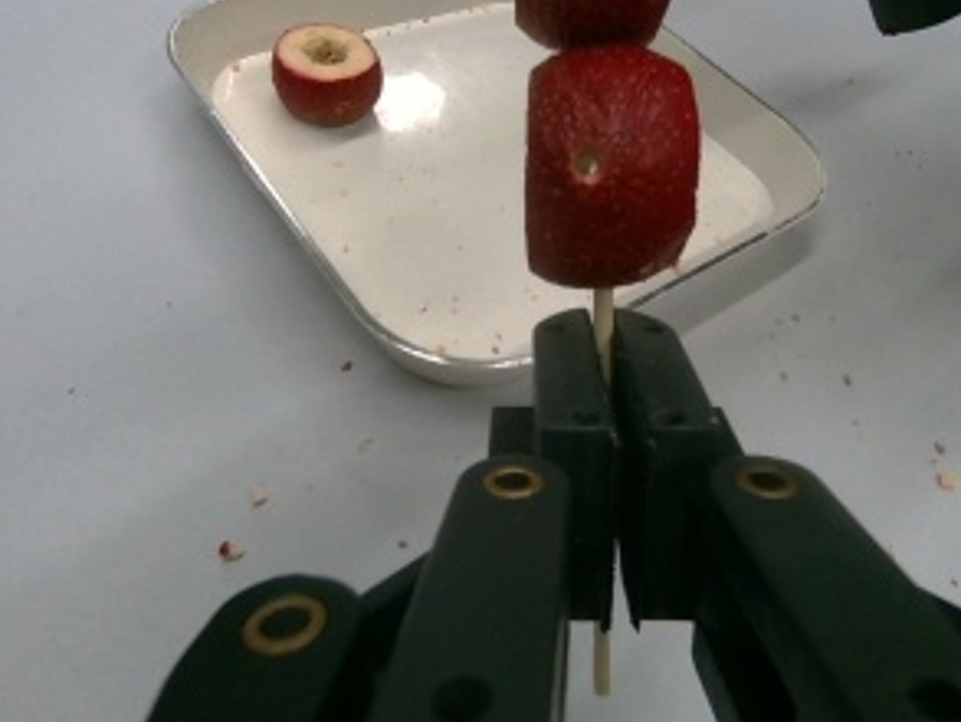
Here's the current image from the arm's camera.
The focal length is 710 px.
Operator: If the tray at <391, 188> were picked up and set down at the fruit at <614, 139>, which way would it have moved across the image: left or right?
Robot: right
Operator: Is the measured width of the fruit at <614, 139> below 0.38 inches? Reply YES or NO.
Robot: NO
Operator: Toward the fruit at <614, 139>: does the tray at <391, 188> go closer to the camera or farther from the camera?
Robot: closer
